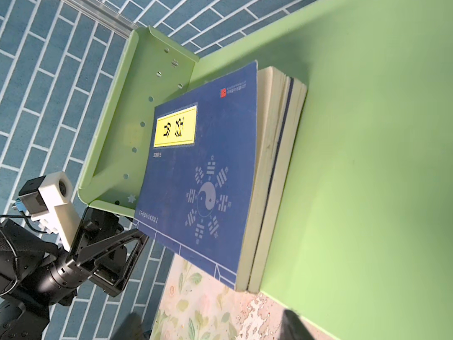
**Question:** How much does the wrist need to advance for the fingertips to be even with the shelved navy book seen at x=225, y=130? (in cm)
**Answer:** 12.7

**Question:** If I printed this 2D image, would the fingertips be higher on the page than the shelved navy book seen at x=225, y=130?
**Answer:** no

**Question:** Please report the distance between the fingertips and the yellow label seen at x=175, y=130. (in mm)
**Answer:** 199

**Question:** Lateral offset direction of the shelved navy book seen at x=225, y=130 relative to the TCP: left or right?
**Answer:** right

